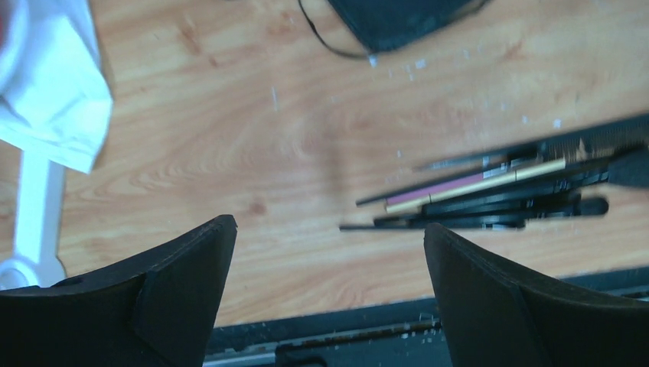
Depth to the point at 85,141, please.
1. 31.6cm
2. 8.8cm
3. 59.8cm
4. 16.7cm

1

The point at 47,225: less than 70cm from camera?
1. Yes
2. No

1

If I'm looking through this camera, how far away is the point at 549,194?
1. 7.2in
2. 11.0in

2

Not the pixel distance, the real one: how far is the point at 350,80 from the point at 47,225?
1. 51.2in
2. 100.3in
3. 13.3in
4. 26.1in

3

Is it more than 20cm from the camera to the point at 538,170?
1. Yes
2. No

1

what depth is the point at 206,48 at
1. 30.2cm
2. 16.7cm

1

